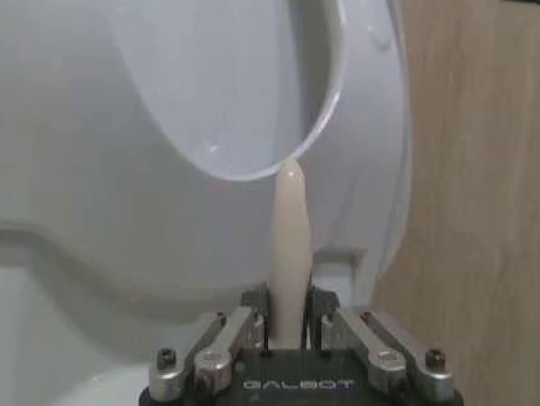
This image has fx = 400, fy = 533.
From the camera, how far is the tan wall at pixel (517, 245)? Roughly is fine.
=> Around 54 cm
Is the toilet brush at pixel (288, 245) or the toilet lid at pixel (208, 11) the nearer one?
=> The toilet brush
How far does the spot at pixel (513, 168) lie from the point of view of this shot? Roughly is fine.
=> Around 55 cm
Which is farther away in this picture, the spot at pixel (56, 24) or the spot at pixel (284, 384)?
=> The spot at pixel (56, 24)
Tell me the distance from the viewpoint to the spot at pixel (529, 310). Roughly is fine.
=> Around 52 cm
What is the depth separation between the spot at pixel (57, 19) and the spot at pixel (31, 306), the farther of the two? Roughly is fine.
=> Around 4 cm
From where this photo was taken, how far away is the spot at pixel (173, 187)? Roughly is fine.
=> Around 24 cm
